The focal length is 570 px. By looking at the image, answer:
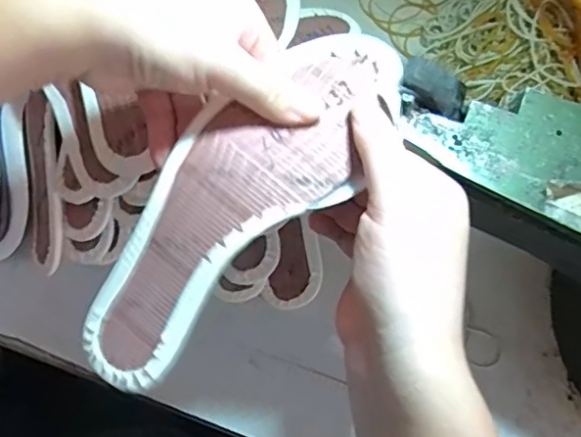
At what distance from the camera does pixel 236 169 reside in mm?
282

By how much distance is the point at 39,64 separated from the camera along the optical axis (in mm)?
237

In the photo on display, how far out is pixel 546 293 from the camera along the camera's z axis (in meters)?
0.459

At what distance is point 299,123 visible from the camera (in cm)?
28.4

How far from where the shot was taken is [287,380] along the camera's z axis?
44.5 centimetres

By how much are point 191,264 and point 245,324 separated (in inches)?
6.87

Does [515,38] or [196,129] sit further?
[515,38]

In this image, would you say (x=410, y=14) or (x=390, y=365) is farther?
(x=410, y=14)

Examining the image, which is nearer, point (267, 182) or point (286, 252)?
point (267, 182)

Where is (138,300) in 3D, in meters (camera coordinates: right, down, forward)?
(-0.081, 0.044, 0.305)

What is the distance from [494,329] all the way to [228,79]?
1.015 feet

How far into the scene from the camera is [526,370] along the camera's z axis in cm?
44.2

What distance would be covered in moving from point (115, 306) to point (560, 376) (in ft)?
1.111

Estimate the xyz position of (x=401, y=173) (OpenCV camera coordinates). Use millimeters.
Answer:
(51, -21, 263)

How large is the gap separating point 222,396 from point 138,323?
0.168 meters

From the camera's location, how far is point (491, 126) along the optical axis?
29.7cm

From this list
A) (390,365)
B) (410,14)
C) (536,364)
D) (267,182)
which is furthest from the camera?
(410,14)

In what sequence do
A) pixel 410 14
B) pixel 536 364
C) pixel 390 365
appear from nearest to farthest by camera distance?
pixel 390 365
pixel 536 364
pixel 410 14

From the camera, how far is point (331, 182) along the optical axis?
28.2 centimetres

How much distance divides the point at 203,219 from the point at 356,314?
0.292 feet

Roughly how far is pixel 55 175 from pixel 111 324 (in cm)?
17.2

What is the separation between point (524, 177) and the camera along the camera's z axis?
0.289m

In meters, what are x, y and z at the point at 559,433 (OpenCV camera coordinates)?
(0.203, 0.161, 0.428)
